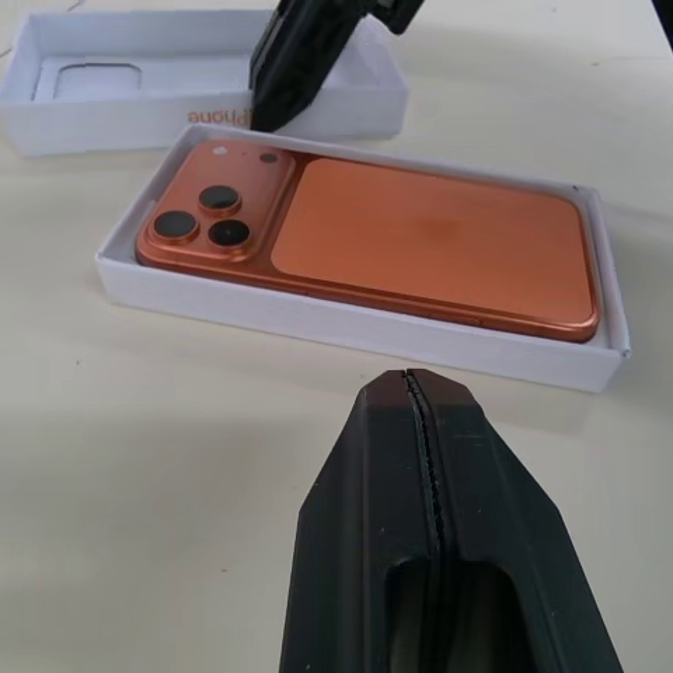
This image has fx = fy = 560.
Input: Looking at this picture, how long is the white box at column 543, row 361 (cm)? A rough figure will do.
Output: ~17 centimetres
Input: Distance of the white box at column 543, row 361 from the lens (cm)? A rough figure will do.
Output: ~18 centimetres
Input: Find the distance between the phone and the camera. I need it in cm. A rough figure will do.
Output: ~19 centimetres
